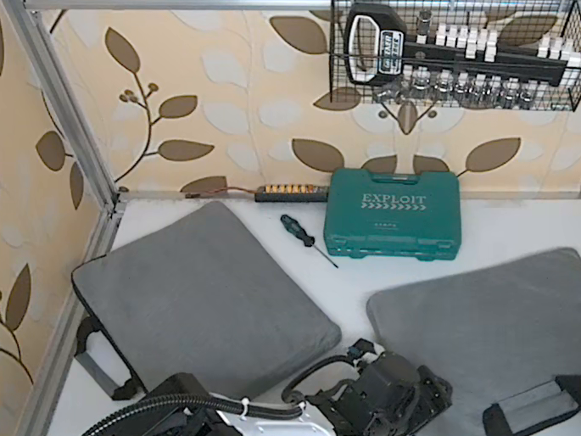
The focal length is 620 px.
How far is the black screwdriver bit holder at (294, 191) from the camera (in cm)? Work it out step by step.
True size ≈ 14.2 cm
Endpoints: (257, 191), (330, 191)
Size in the image = 330 - 257 = 73 px
Distance = focal length * true size / size in the image = 620 * 14.2 / 73 = 120.6 cm
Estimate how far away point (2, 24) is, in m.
0.937
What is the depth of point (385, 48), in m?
0.862
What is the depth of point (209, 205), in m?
1.207
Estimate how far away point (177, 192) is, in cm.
127.5
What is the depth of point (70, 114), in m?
1.101
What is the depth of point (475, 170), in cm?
122.5
